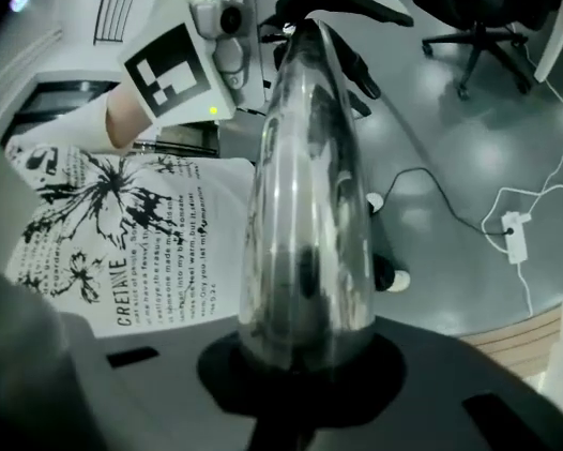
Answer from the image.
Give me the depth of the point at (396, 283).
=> roughly 72.4 cm
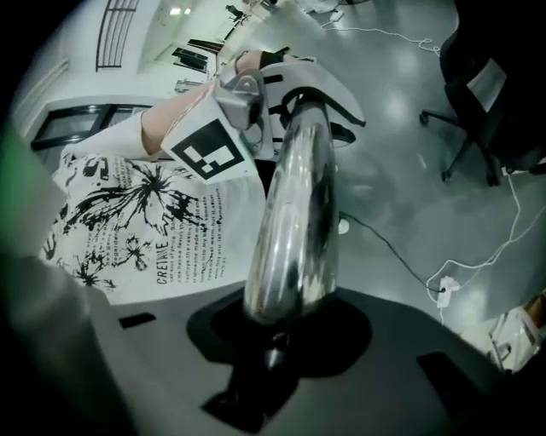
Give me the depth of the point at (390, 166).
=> roughly 67.3 cm
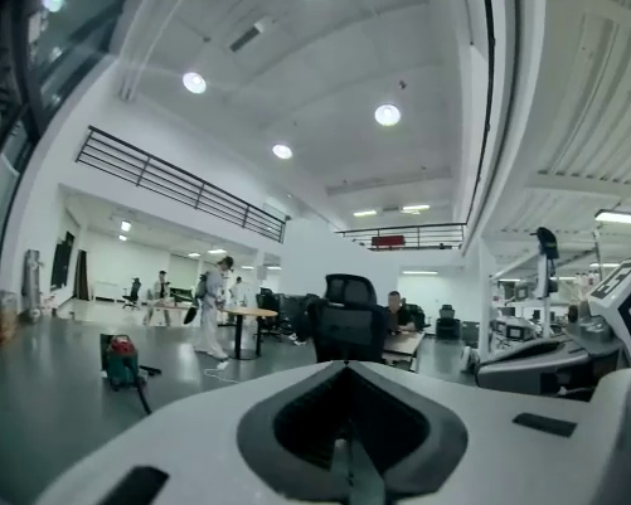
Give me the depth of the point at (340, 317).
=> roughly 96.9 cm
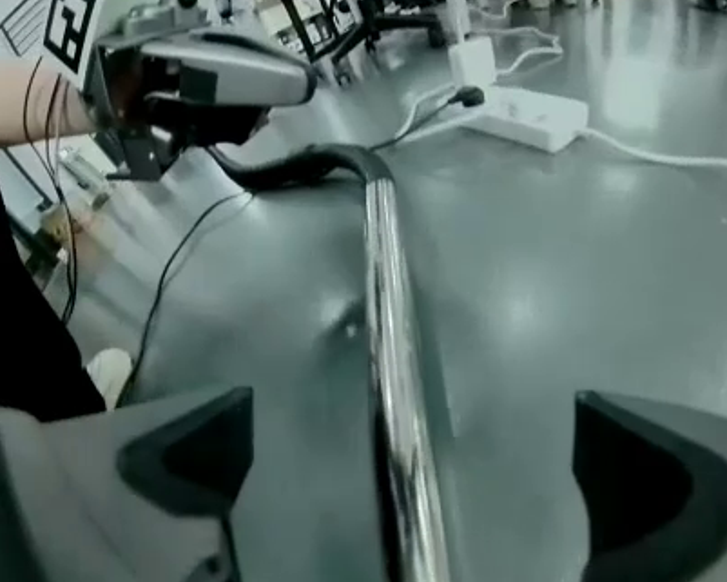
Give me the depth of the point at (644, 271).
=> roughly 14.6 cm
